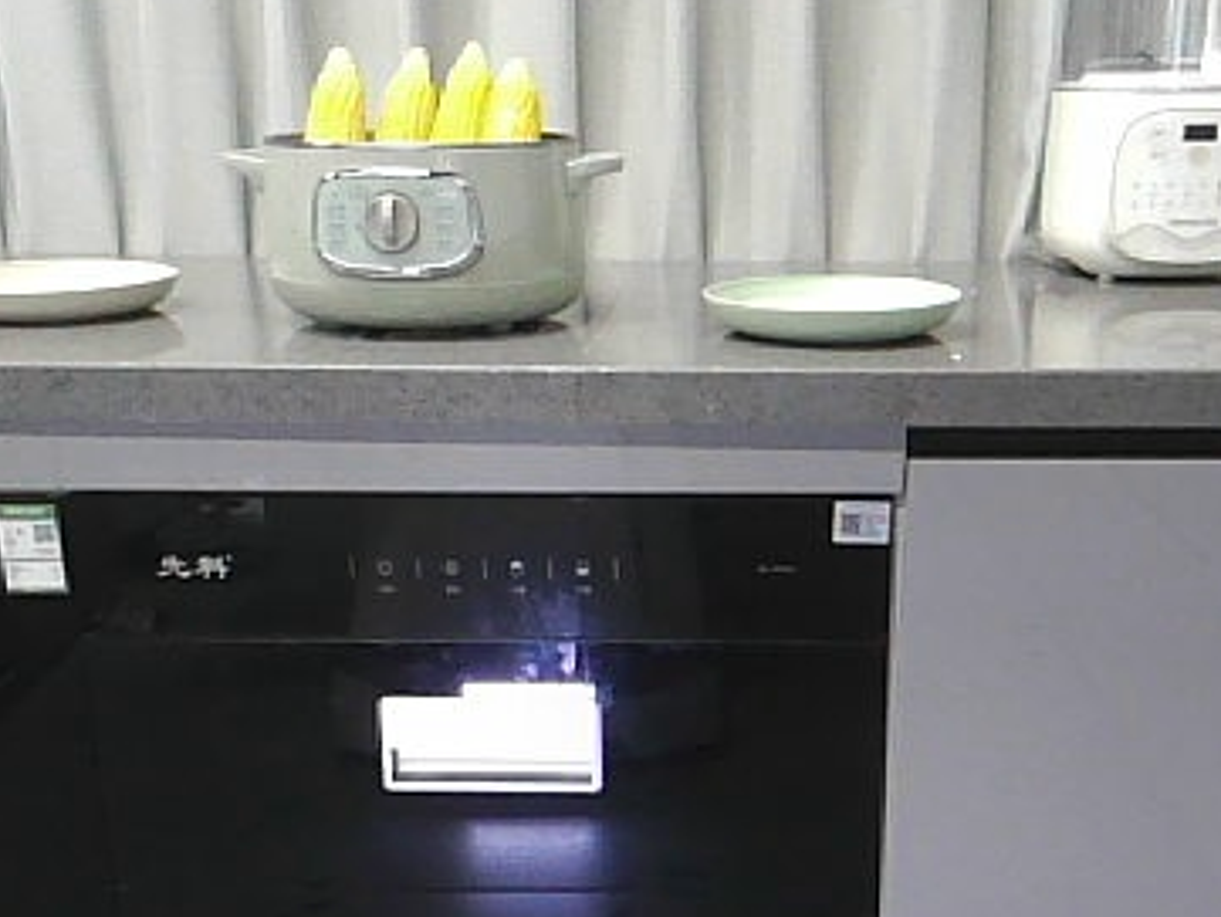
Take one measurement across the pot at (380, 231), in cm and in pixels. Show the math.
Actual size ~ 23.4 cm
Edge pixels: (263, 233), (580, 229)
Size in the image = sqrt((580 - 263)**2 + (233 - 229)**2) = 317 px
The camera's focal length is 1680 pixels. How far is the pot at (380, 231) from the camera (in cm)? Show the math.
Depth = focal length * actual size / size in the image = 1680 * 23.4 / 317 = 124.0 cm
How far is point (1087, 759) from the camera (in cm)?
124.5
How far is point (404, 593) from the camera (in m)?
1.21
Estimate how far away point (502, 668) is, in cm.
122.8
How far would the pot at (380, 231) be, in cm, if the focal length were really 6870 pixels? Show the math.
Depth = focal length * actual size / size in the image = 6870 * 23.4 / 317 = 507.1 cm
